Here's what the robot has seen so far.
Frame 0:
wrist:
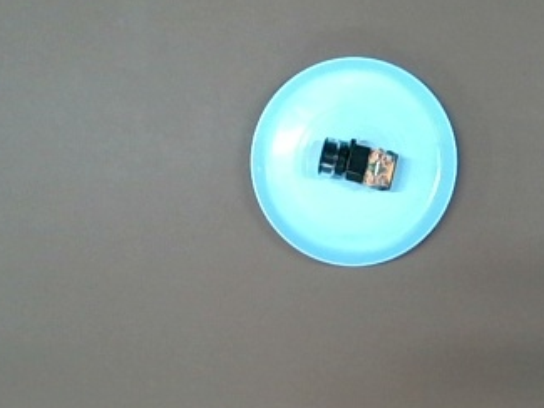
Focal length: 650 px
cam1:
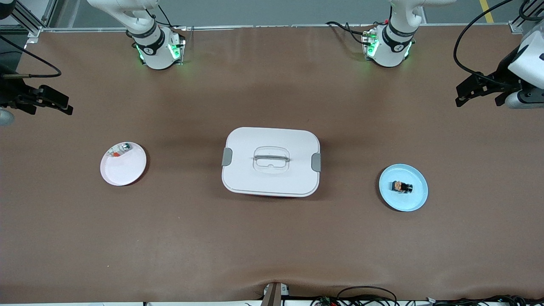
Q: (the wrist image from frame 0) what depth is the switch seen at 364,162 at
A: About 0.575 m.
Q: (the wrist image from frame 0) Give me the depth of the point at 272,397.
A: About 0.623 m.
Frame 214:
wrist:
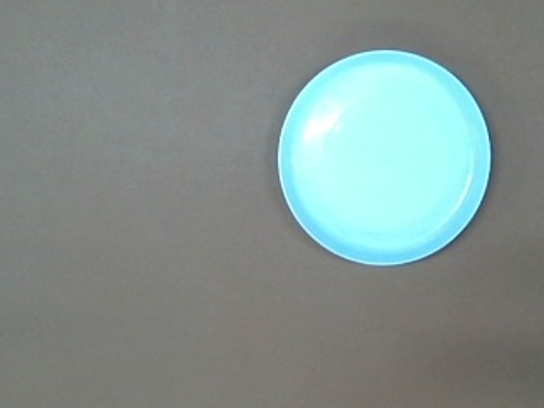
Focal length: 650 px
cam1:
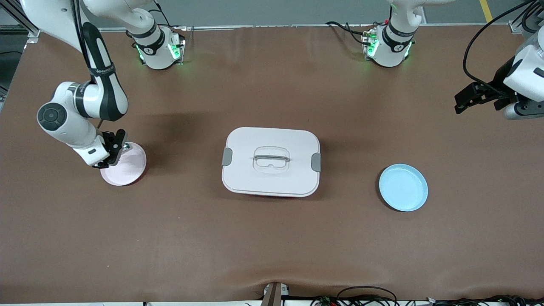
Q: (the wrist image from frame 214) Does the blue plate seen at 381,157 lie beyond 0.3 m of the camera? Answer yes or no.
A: Yes.
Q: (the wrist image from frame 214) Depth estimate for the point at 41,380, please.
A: About 0.661 m.
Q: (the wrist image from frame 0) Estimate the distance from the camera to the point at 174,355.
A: About 0.637 m.
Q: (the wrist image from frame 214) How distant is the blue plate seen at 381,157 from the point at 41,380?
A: About 0.401 m.
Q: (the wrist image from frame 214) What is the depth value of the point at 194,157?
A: About 0.618 m.
